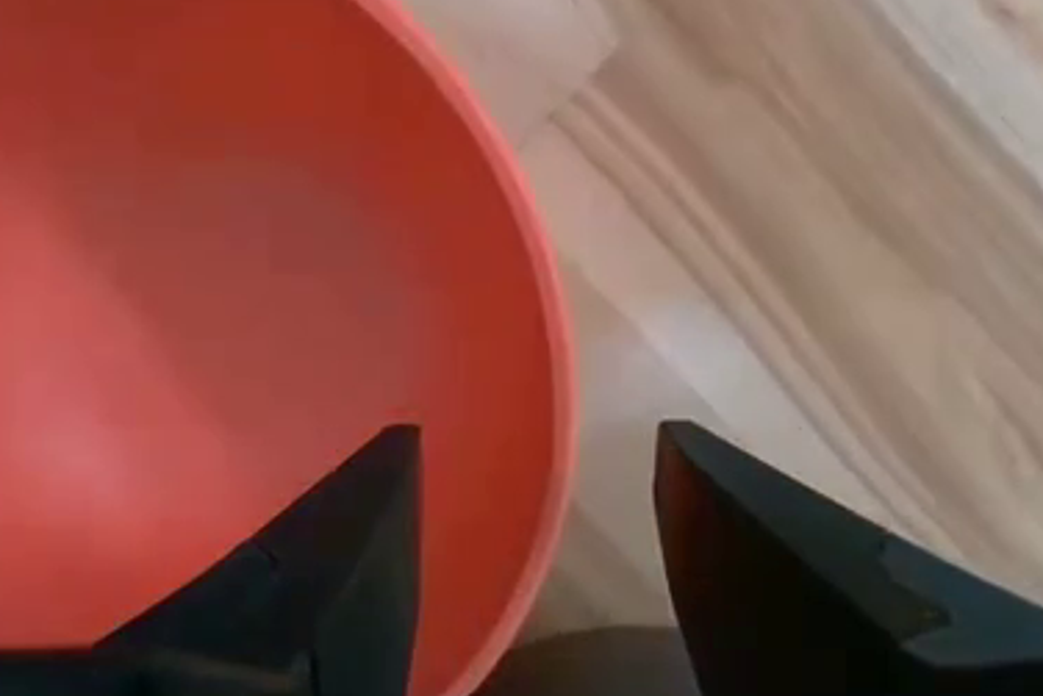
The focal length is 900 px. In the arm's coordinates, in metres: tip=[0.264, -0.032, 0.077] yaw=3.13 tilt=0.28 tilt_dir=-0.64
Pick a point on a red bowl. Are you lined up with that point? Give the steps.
Red bowl: pixel (117, 245)
Spot straight below the gripper: (579, 387)
Error right in the image: about -0.105 m
Error up in the image: about 0.015 m
Image right, in the arm's axes = (cos(yaw), sin(yaw)) = (cos(3.13), sin(3.13)) = (-1.000, 0.012)
Image up, in the arm's axes = (-sin(yaw), cos(yaw)) = (-0.012, -1.000)
Move = error right * image right + error up * image up = -0.105 * (-1.000, 0.012) + 0.015 * (-0.012, -1.000) = (0.105, -0.016) m
New position = tip + move = (0.264, -0.032) + (0.105, -0.016) = (0.369, -0.048) m
Length of the move = sqrt(0.105^2 + (-0.016)^2) = 0.106 m
Lined up (within 0.02 m)? 0.106 >= 0.02, so no
